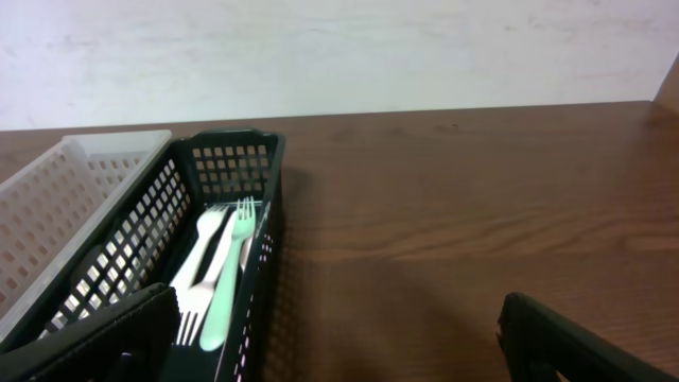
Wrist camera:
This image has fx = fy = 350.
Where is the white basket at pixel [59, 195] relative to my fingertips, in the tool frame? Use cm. 27.9 centimetres left, 7.6 centimetres down and 23.5 centimetres forward.
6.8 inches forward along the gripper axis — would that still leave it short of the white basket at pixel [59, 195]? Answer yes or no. Yes.
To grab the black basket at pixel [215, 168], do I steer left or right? Left.
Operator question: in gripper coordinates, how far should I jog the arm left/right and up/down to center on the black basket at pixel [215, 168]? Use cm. 12.9 centimetres left and 5.9 centimetres down.
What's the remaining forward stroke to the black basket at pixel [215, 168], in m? About 0.266 metres.
